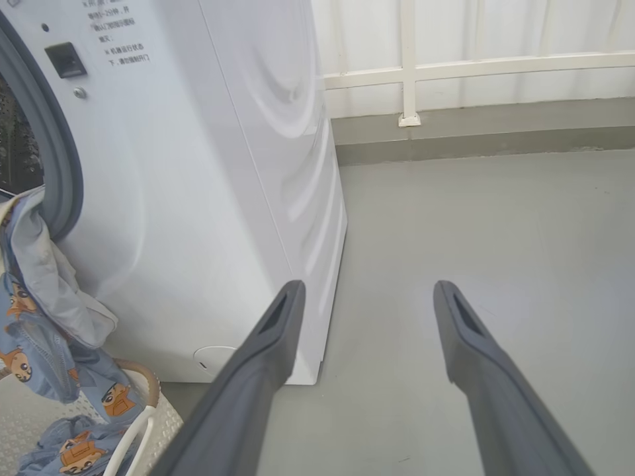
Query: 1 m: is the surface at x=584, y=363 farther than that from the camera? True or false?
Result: false
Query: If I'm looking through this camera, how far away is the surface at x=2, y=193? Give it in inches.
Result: About 18 in.
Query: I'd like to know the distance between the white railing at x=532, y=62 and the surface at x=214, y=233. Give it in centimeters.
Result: The distance is about 100 cm.
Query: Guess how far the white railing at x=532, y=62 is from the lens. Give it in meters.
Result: Roughly 0.83 m.
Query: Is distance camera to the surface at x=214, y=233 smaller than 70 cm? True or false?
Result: true
